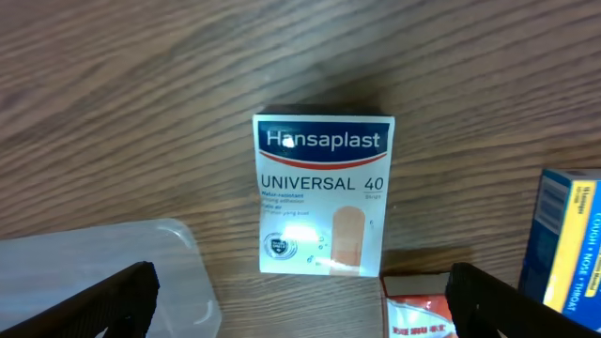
Operator: Which side of the fingers is the box at pixel <560, 276> on, and how far over?
A. 16.8cm left B. 16.8cm right
Robot: B
Operator: How far forward until the jaws are level with the box at pixel <560, 276>?
A. 4.1cm B. 7.7cm
Robot: B
